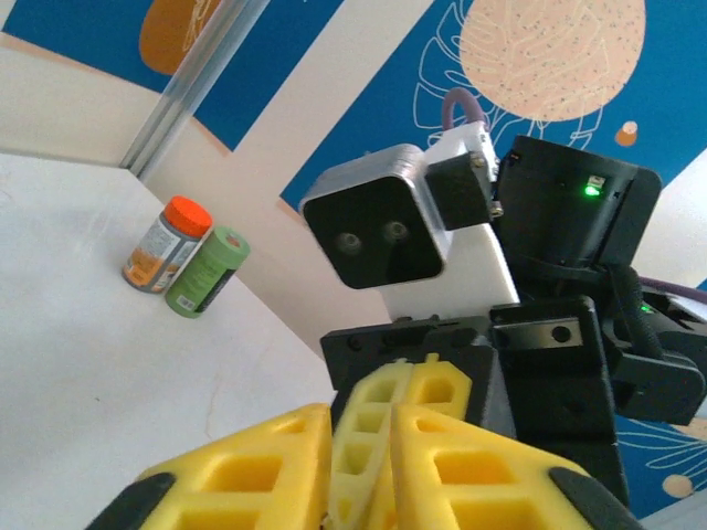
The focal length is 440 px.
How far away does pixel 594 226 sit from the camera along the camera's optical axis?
195mm

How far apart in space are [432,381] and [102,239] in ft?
1.690

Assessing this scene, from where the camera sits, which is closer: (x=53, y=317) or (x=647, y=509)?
(x=53, y=317)

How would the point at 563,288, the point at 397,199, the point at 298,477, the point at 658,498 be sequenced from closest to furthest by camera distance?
the point at 298,477, the point at 397,199, the point at 563,288, the point at 658,498

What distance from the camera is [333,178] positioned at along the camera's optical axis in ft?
0.499

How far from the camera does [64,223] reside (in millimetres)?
496

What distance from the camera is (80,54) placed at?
0.547m

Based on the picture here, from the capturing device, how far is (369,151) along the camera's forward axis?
671mm

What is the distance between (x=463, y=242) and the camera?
0.503 feet

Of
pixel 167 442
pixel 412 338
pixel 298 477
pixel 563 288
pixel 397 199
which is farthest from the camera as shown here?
pixel 167 442

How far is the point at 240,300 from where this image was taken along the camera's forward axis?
629 mm

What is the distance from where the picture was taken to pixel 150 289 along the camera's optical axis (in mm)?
498

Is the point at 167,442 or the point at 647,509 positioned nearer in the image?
the point at 167,442

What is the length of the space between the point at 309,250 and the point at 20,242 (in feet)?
1.253

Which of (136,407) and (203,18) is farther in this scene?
(203,18)

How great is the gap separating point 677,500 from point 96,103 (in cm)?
100.8

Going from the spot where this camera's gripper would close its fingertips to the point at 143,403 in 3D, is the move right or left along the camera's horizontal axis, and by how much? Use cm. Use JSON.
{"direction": "left", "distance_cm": 18.7}

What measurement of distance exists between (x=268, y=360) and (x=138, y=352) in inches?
6.93

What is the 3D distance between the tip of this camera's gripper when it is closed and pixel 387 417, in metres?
0.032

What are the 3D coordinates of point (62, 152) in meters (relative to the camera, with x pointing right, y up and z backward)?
(-0.425, 0.162, -0.627)

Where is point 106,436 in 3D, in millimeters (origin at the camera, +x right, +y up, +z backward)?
(-191, -133, -332)

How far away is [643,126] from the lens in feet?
1.908

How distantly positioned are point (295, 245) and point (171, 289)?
9.62 inches

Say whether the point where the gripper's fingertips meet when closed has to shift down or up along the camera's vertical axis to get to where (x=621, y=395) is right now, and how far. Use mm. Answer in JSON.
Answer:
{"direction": "down", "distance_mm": 28}

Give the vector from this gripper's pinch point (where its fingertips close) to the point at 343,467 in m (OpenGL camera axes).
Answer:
(-0.005, -0.020, -0.023)

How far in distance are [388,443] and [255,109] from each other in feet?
2.245

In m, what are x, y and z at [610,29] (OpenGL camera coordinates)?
(0.344, 0.316, -0.577)
